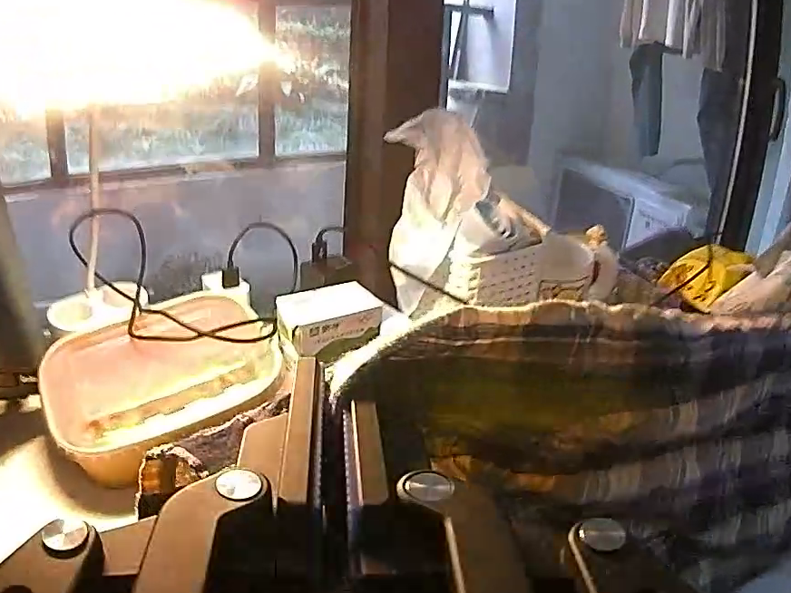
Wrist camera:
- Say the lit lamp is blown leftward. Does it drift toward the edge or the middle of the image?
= the edge
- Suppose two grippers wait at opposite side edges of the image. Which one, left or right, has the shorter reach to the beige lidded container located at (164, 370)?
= left
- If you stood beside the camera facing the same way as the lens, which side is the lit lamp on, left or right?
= left
